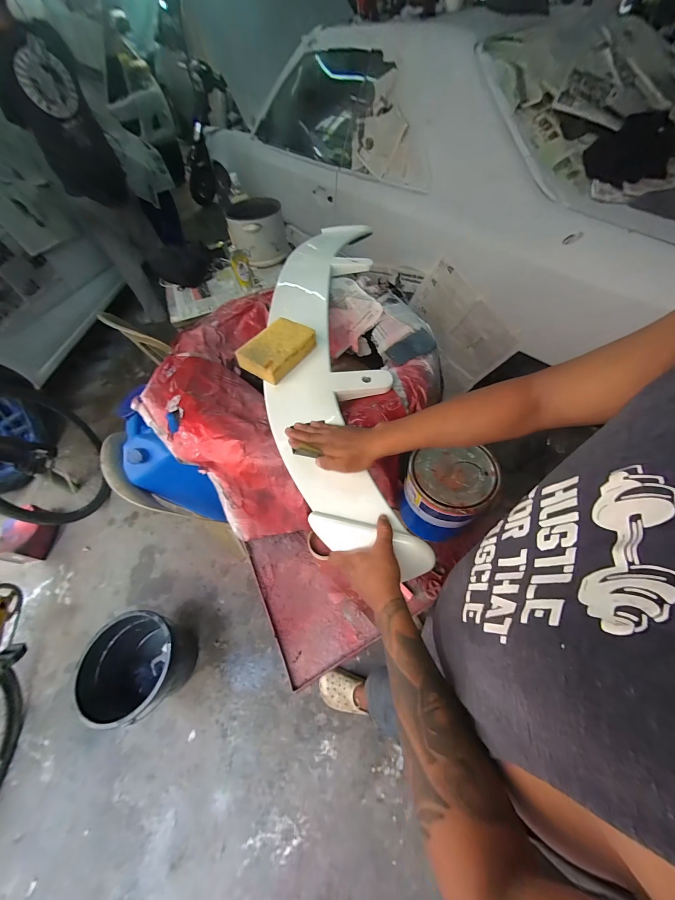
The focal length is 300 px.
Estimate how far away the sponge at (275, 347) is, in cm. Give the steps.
Edges: (250, 373), (304, 325)
Physical span ≈ 15.9 cm
Apparent span = sqrt((304 - 250)^2 + (373 - 325)^2) = 72 px
Distance = focal length * physical span / apparent span = 300 * 15.9 / 72 = 66.2 cm
